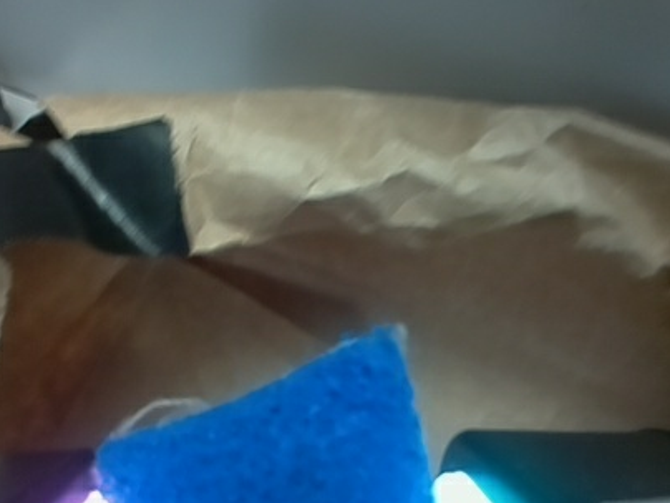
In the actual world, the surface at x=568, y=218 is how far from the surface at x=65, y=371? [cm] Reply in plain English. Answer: ~16.4 centimeters
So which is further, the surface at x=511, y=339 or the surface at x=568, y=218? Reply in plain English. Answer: The surface at x=511, y=339, I'd say.
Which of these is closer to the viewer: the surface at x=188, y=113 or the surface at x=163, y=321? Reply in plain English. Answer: The surface at x=188, y=113 is closest.
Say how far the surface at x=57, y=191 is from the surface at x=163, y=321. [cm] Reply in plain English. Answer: 11.0 centimeters
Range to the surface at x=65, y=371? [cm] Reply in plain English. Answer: The camera is 17.9 centimeters from the surface at x=65, y=371.
